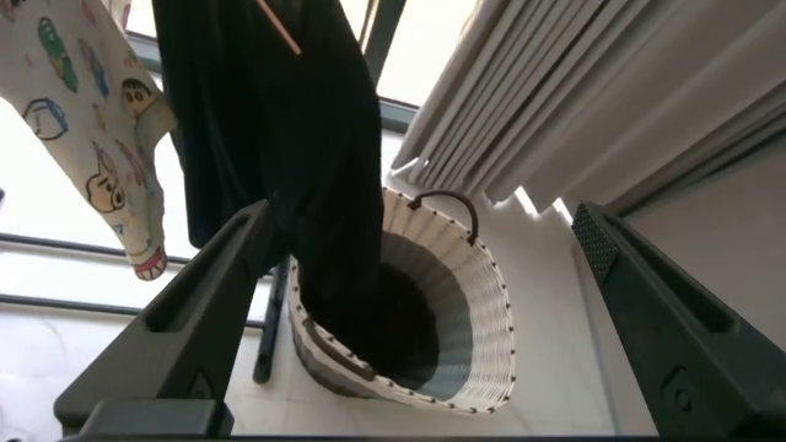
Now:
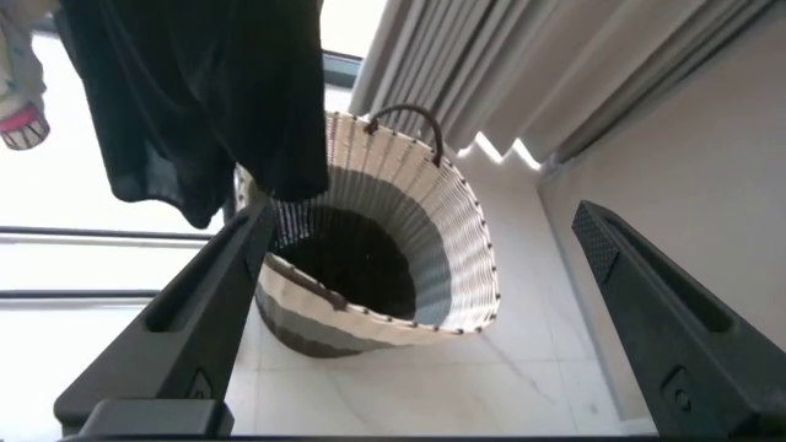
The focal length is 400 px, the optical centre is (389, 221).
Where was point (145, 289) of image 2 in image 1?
hidden
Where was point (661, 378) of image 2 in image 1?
on the gripper
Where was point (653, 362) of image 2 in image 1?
on the gripper
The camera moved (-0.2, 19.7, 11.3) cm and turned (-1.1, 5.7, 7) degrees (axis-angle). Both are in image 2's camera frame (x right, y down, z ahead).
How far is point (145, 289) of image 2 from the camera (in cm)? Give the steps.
In image 1: hidden, so can't triangulate
Depth ≈ 100.9 cm
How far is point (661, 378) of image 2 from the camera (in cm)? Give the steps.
In image 1: it moves with the camera, so can't triangulate
Depth ≈ 13.3 cm
